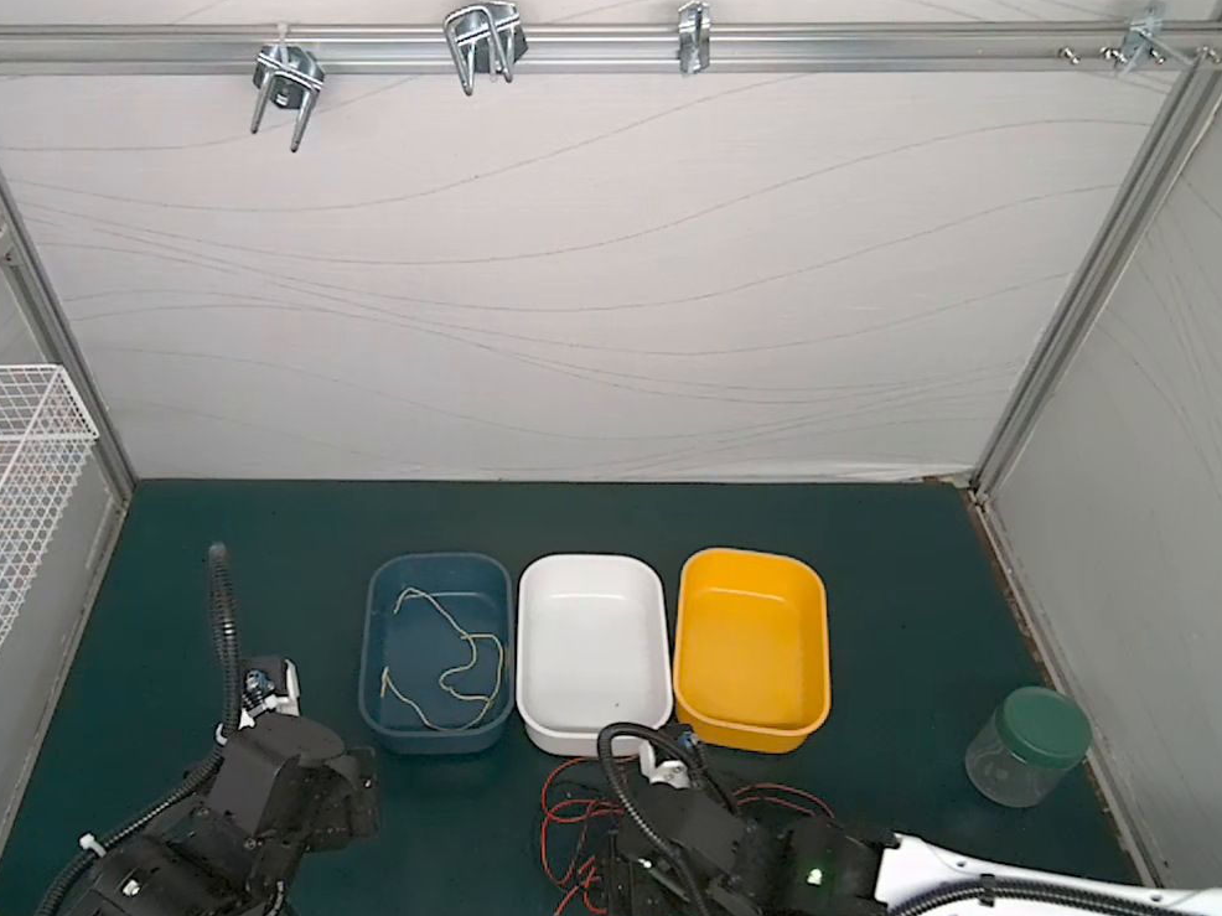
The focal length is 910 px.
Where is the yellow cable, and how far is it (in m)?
(470, 637), 1.066 m
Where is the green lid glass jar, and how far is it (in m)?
(1011, 760), 0.882 m
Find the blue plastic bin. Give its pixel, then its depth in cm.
(435, 645), 106.6 cm
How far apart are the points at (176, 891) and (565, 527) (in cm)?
79.4
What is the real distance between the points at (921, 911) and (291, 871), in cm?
37.2
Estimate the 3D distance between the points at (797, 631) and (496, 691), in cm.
36.8
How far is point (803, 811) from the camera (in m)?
0.943
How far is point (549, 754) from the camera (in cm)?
97.5
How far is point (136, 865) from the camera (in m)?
0.500
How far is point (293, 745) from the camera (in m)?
0.543
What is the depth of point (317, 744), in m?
0.563
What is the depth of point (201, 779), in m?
0.545
